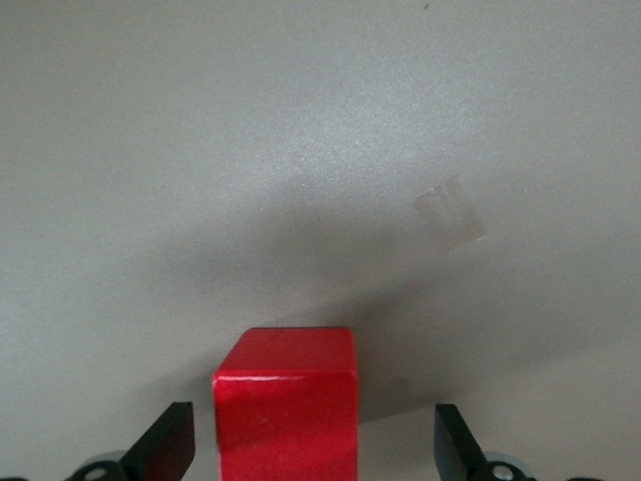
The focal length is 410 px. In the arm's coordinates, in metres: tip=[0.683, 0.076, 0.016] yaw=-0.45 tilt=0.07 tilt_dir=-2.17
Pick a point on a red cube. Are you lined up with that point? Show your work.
Red cube: at (285, 414)
Spot straight below the gripper: (315, 413)
Error right in the picture ~ -0.009 m
Error up in the picture ~ 0.011 m
Picture right, in the arm's axes = (cos(yaw), sin(yaw)) = (cos(-0.45), sin(-0.45)) = (0.900, -0.435)
Picture up, in the arm's axes = (-sin(yaw), cos(yaw)) = (0.435, 0.900)
Move = error right * picture right + error up * picture up = -0.009 * (0.900, -0.435) + 0.011 * (0.435, 0.900) = (-0.003, 0.014) m
Goal = tip + move = (0.683, 0.076) + (-0.003, 0.014) = (0.680, 0.090) m
Distance to move = sqrt((-0.003)**2 + 0.014**2) = 0.014 m
Lined up (within 0.02 m)? 0.014 < 0.02, so yes
